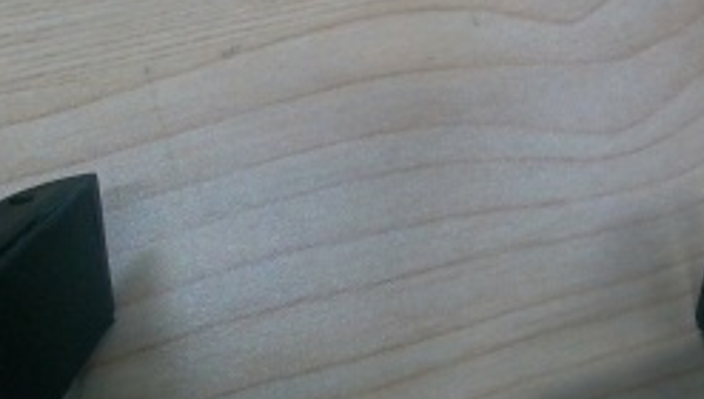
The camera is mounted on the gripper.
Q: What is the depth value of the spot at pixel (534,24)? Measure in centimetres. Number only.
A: 12.2
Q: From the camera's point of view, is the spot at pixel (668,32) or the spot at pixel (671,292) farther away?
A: spot at pixel (668,32)
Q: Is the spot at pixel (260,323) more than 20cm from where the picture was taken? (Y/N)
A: N.
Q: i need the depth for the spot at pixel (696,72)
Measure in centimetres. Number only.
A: 11.8
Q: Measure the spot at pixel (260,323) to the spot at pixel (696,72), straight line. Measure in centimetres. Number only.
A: 9.4
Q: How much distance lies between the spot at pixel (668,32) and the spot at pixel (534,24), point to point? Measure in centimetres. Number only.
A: 2.6
